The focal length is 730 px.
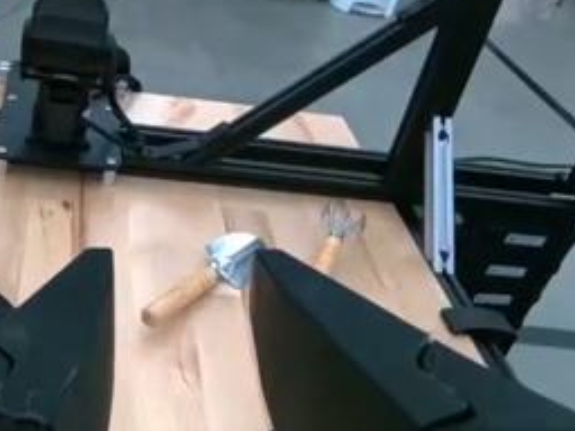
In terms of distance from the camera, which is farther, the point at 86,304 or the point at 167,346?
the point at 167,346

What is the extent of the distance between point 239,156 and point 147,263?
0.20 m

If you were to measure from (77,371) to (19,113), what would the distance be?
2.287 feet

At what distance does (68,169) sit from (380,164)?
34.6 cm

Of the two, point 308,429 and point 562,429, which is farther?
point 308,429

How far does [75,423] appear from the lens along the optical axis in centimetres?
7.2

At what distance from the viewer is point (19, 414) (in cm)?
5.9

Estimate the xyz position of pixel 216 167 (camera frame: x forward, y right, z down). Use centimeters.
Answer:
(75.3, -7.5, -5.0)

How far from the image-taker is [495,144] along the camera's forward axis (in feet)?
10.35

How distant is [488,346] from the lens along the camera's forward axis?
0.67 meters

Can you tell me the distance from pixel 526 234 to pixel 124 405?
0.54 metres

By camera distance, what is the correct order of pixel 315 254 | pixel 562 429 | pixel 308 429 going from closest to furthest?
pixel 562 429
pixel 308 429
pixel 315 254

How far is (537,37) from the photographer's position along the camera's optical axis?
4.50m

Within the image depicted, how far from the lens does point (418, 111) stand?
765 millimetres

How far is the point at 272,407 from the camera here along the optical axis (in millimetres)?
99

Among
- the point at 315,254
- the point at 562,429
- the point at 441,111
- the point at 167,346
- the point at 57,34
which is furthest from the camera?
the point at 441,111

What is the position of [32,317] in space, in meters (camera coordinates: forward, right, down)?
(0.078, -0.028, 0.012)

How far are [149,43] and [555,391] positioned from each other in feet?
6.72

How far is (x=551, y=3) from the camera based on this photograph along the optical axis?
5164 mm

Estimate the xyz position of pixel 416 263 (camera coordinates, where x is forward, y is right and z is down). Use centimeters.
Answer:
(74.2, 11.7, 4.4)

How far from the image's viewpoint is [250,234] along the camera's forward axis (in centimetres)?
70.3

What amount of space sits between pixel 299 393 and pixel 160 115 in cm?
77.5
